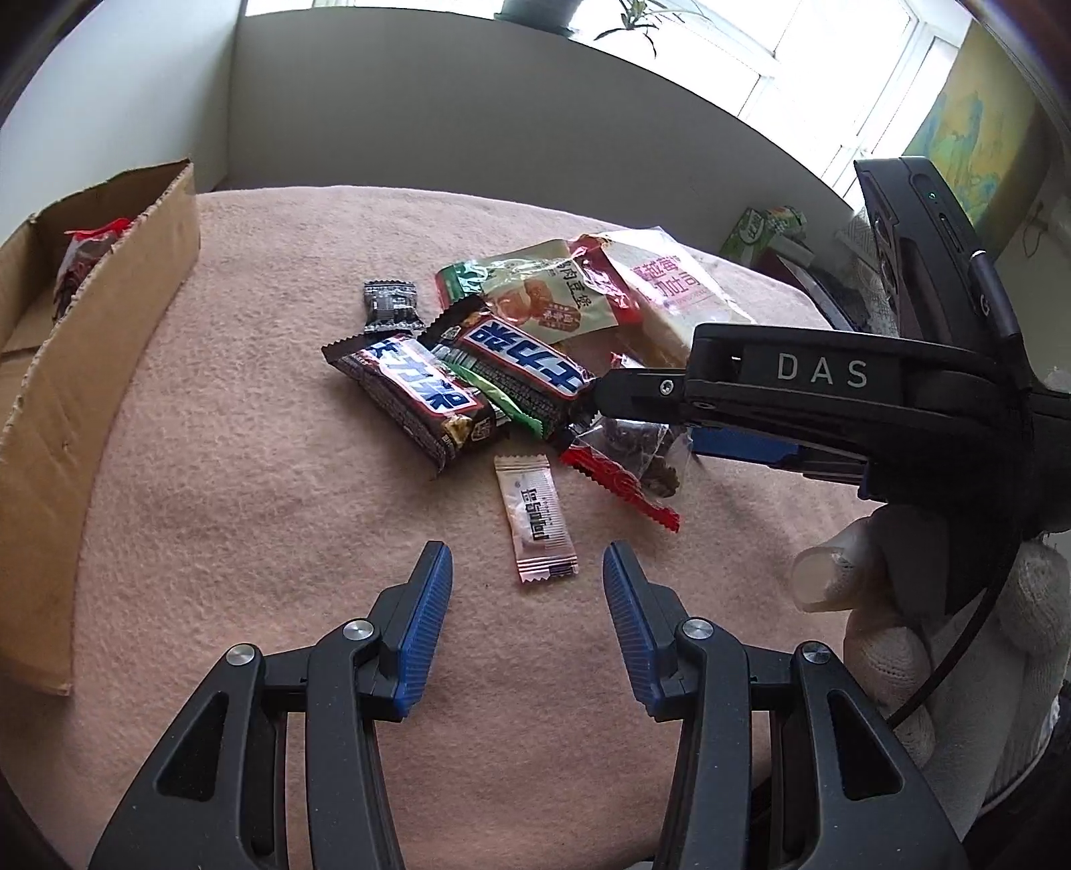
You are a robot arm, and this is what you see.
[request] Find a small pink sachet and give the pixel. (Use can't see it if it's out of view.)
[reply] (x=536, y=519)
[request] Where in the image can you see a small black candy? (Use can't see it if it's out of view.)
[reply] (x=392, y=305)
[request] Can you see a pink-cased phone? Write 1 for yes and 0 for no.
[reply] 0
